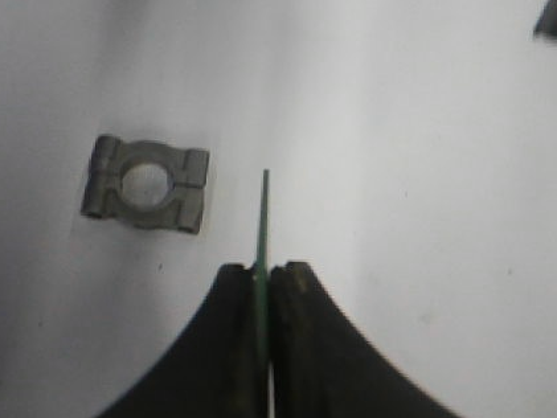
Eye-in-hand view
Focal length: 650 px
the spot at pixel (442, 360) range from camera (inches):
11.6
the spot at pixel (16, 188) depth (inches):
11.7
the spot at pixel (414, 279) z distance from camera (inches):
12.0
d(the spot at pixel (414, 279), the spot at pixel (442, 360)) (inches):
1.4
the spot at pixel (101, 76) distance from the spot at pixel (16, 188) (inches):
2.8
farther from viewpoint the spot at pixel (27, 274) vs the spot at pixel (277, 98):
spot at pixel (277, 98)
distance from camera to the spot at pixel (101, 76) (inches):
12.7
